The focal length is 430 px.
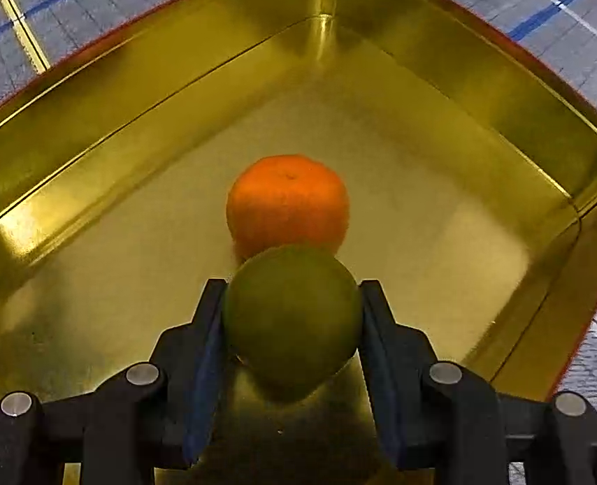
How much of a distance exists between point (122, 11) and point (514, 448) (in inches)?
10.30

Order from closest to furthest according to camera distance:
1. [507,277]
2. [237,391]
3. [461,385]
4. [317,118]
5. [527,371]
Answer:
[461,385] < [527,371] < [237,391] < [507,277] < [317,118]

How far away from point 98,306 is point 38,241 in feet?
0.126

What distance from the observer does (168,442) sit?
0.067m

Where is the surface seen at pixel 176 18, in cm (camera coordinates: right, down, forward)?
(-4.7, -8.5, 14.4)

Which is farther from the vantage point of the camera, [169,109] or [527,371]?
[169,109]

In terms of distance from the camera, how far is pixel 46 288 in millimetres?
141

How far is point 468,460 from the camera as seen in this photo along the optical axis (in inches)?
2.30

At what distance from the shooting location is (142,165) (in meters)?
0.164

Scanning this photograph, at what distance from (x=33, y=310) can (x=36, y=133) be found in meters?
0.066

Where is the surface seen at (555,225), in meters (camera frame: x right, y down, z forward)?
(0.114, -0.004, 0.167)

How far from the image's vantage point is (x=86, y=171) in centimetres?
15.9

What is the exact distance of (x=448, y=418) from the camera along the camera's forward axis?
0.071 metres

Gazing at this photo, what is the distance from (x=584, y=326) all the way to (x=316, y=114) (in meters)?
0.135

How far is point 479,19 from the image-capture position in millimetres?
150

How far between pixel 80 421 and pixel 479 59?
189mm

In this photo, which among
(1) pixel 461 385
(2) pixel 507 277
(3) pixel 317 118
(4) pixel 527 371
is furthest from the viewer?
(3) pixel 317 118

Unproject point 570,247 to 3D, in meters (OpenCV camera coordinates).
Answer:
(0.117, 0.006, 0.159)

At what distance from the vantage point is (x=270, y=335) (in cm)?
9.8

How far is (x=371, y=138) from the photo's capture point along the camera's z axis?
0.178 m

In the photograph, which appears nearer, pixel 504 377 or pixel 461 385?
pixel 461 385

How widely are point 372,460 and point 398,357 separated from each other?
6.3 cm

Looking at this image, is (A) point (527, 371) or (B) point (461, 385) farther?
(A) point (527, 371)
